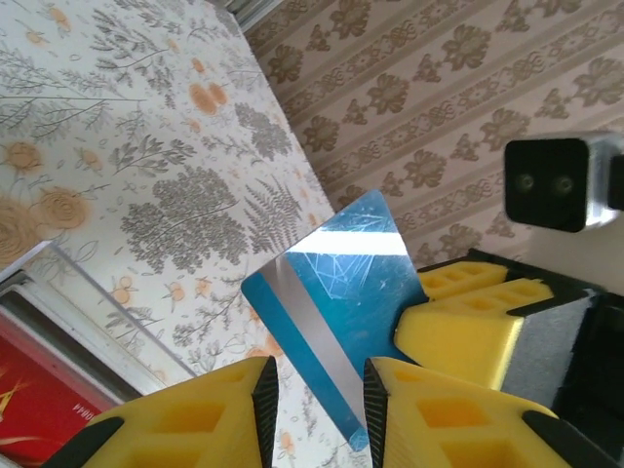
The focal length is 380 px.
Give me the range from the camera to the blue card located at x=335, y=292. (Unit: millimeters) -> Measured from the camera, the blue card located at x=335, y=292 is 124 mm away.
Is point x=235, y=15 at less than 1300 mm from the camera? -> yes
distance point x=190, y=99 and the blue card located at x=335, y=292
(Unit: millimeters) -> The estimated distance from the blue card located at x=335, y=292 to point x=190, y=99 is 370 mm.
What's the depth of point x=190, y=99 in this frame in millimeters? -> From the lens, point x=190, y=99 is about 420 mm away.
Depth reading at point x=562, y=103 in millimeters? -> Measured from the camera, point x=562, y=103 is 556 mm away.
